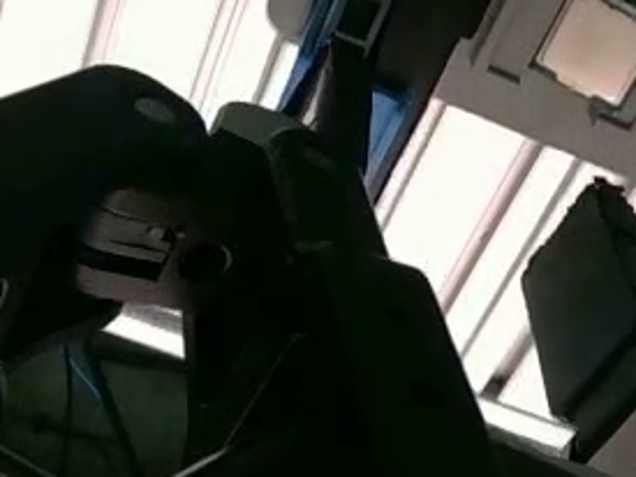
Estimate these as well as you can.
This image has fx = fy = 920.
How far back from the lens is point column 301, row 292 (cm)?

9.4 centimeters

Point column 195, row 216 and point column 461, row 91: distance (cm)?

23.2 centimeters

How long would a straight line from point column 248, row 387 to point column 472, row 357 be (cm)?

31.1 centimeters

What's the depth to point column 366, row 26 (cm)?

15.8 centimeters

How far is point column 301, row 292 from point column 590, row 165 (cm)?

26.9 centimeters

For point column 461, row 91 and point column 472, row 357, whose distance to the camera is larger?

point column 472, row 357

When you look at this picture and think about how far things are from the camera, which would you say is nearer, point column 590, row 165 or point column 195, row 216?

point column 195, row 216

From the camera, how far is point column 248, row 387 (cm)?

9.7 centimeters

